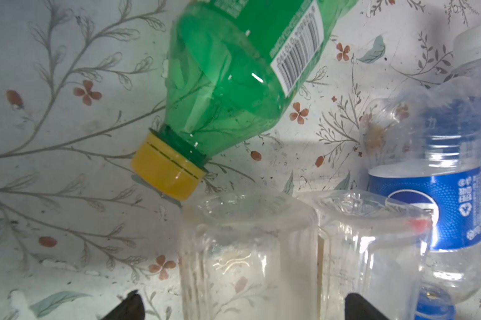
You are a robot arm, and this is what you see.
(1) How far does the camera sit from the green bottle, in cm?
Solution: That's 7.7 cm.
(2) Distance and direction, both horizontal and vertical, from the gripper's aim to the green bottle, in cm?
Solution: 0.1 cm to the left and 9.6 cm up to line up with the green bottle.
